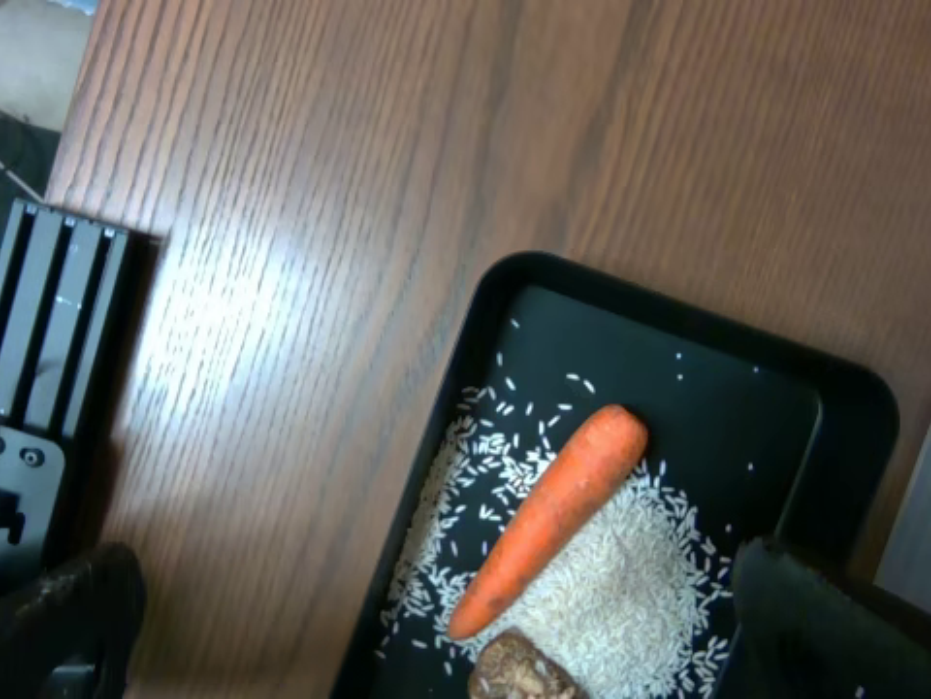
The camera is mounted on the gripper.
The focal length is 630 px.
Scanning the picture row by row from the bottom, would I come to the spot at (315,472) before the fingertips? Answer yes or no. No.
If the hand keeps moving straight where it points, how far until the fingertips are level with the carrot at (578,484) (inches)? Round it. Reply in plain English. The approach-axis offset between the TCP and the carrot at (578,484) is 6in.
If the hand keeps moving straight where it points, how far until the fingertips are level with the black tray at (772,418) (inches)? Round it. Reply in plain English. The approach-axis offset between the TCP and the black tray at (772,418) is 7in.
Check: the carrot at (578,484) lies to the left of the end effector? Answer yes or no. No
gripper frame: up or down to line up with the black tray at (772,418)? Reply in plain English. In the gripper frame, pointing straight at the black tray at (772,418) requires the gripper to move down.
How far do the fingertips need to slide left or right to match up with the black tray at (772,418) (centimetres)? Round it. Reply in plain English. The off-center distance of the black tray at (772,418) from the gripper centerline is 16cm to the right.
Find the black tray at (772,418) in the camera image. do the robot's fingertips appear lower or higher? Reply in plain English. The robot's fingertips are lower in the camera image.
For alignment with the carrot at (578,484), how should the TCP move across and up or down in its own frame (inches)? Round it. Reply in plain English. The alignment correction needed for the carrot at (578,484) in the tool frame is 2in to the right and 4in down.
